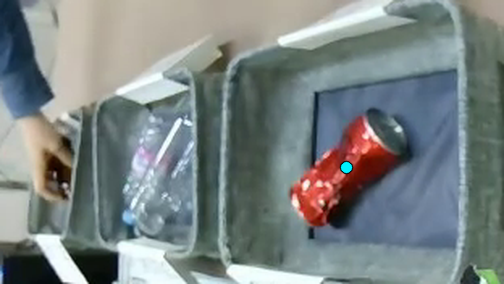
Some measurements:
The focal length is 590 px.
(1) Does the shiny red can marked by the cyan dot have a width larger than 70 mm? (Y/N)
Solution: N
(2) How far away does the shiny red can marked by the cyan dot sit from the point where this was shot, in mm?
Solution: 542
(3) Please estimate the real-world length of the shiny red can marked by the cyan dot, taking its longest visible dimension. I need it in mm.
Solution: 132
